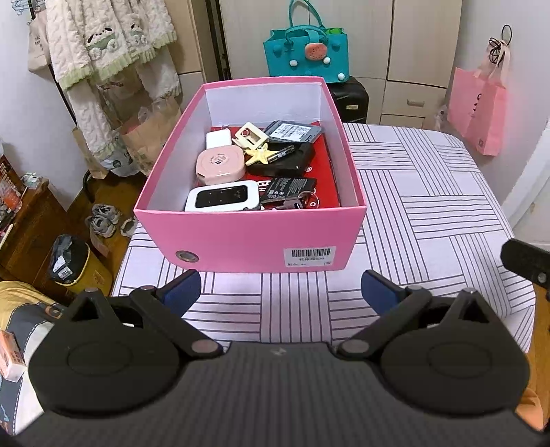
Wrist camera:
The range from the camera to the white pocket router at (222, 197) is 0.329m.
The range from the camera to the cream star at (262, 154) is 0.365m.
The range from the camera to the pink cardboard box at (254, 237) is 0.225m.
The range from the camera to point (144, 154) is 1.032m.
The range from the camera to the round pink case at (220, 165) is 0.356m.
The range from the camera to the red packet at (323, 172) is 0.339m.
